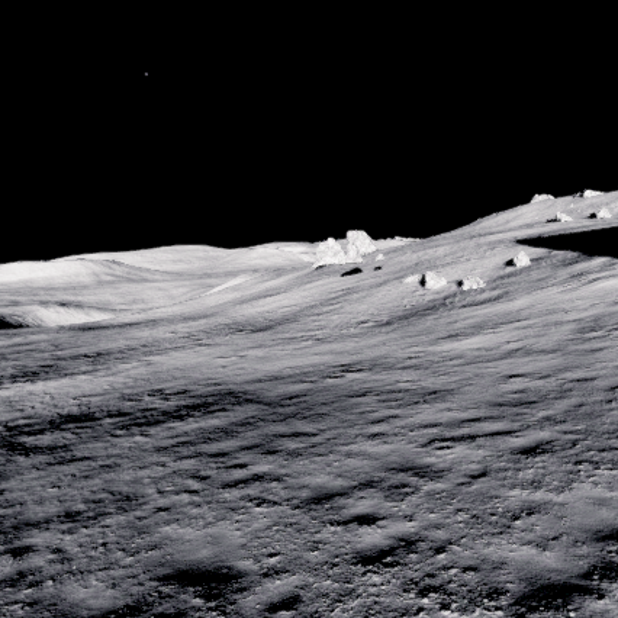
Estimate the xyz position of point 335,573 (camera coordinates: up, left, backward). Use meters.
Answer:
(-3.45, -0.35, -5.69)

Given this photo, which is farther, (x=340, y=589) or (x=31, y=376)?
(x=31, y=376)

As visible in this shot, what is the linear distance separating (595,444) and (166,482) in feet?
28.6

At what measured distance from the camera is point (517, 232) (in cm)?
6175

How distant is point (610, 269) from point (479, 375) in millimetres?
16852

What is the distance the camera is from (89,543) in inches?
307

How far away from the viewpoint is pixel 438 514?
6.68 meters

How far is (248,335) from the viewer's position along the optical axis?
1446 inches

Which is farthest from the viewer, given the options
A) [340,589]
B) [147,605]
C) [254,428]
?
[254,428]

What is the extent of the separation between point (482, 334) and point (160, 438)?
13.7 meters

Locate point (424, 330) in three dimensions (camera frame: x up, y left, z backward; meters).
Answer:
(-1.22, -6.15, -24.08)

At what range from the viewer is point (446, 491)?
7362 mm

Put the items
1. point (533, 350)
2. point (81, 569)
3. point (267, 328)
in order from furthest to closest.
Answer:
point (267, 328) → point (533, 350) → point (81, 569)

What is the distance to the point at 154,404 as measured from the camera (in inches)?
752

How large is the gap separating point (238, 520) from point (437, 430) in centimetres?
493

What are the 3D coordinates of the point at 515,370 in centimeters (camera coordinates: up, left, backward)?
(-196, -644, -1378)

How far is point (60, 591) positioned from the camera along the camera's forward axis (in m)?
6.44

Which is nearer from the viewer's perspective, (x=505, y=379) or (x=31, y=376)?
(x=505, y=379)

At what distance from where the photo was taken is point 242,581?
5911 millimetres

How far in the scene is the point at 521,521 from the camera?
6.07 m

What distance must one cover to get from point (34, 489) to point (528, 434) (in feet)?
36.6

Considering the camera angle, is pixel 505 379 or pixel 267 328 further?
pixel 267 328

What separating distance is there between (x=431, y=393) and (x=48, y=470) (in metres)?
10.5
